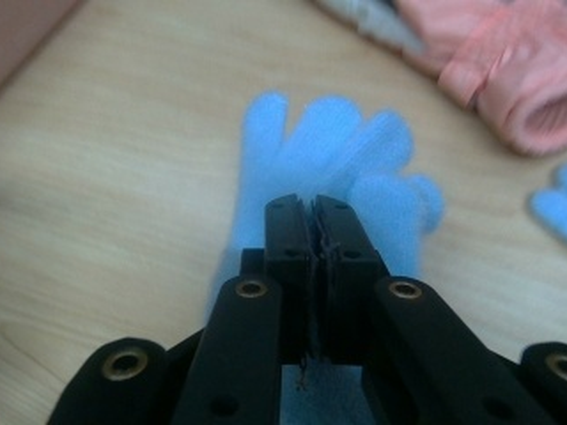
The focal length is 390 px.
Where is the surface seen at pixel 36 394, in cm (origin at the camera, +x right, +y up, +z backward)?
(-10.4, -7.7, -15.7)

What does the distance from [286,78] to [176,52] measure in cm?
8.3

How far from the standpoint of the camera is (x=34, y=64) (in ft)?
0.873

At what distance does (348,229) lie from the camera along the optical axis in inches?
3.46

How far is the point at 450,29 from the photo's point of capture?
7.72 inches

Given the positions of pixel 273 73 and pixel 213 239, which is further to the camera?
pixel 273 73

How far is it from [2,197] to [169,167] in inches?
3.80

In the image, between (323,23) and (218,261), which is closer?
(218,261)

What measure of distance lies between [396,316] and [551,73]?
0.156 m

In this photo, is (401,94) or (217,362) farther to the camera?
(401,94)

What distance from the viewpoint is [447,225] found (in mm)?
182

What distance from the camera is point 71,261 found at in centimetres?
18.7

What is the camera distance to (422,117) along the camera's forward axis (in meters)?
0.215

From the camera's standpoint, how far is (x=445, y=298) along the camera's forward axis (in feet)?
0.543

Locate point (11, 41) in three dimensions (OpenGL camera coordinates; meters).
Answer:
(-0.184, 0.116, -0.251)

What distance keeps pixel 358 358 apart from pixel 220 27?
0.844 ft

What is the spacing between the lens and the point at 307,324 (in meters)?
0.080

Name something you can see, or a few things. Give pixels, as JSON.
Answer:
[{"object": "fuzzy light-blue knit glove", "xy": [333, 151]}]
